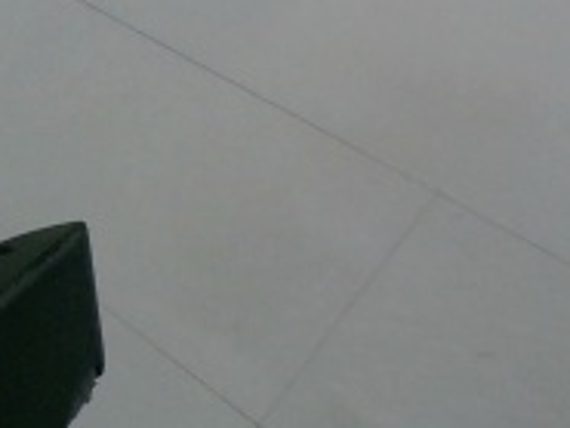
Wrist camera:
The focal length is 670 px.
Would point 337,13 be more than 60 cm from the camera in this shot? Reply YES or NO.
NO
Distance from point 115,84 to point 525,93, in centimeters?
15.5 cm
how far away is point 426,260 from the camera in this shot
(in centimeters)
20.8 cm
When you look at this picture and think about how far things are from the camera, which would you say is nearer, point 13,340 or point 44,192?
point 13,340
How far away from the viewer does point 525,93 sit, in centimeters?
23.4 cm
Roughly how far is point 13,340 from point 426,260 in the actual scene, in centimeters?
15.2 cm
